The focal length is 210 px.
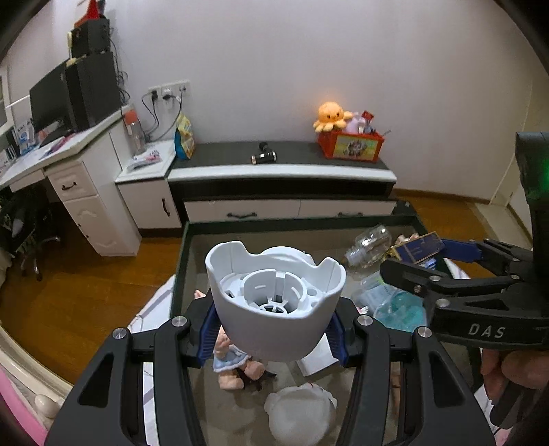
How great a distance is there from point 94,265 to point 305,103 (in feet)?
5.304

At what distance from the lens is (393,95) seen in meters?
0.969

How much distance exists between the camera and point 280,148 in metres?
1.121

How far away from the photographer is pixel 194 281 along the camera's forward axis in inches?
8.00

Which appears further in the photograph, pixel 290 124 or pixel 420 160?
pixel 420 160

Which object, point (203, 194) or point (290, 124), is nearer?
point (203, 194)

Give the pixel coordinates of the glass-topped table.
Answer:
[192, 247]

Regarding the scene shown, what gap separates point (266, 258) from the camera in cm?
10.2

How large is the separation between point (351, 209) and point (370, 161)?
1.032 feet

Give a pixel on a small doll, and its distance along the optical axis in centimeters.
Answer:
(233, 360), 13.2 centimeters

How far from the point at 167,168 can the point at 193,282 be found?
876 millimetres

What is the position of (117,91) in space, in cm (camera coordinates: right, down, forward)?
(-83.0, -73.2, 75.1)

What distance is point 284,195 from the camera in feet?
3.397

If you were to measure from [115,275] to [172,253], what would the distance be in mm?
394

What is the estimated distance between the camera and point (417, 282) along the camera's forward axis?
0.334ft

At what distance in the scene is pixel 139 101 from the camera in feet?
2.923

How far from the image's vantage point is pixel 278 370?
159 mm

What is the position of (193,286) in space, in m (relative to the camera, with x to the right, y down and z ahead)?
(-0.077, 0.062, 0.199)

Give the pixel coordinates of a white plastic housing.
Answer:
(276,302)

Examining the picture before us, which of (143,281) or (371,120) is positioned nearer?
(143,281)
